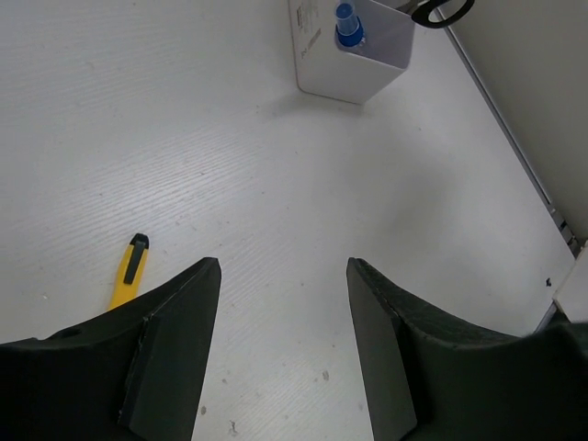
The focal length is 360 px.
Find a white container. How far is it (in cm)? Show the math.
Position in the image: (335, 71)
Opposite edges: (294, 51), (411, 51)
Size in pixels = 411 − 294 = 117 px
True size ≈ 12.2 cm
Depth = focal length × true size ÷ size in pixels = 360 × 12.2 ÷ 117 = 37.5 cm
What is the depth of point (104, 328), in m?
0.076
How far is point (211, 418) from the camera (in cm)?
26.5
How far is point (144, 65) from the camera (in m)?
0.308
